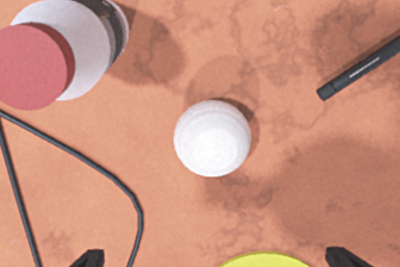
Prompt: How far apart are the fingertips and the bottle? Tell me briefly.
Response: That's about 92 mm.

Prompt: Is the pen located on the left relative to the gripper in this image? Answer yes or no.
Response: no

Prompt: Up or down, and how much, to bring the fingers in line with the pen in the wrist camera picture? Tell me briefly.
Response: 58 mm up in the tool frame.

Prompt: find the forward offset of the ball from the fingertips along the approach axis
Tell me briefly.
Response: About 92 mm.

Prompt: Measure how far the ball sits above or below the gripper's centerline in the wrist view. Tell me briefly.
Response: 12 mm up.

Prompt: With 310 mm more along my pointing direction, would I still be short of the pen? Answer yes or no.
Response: no

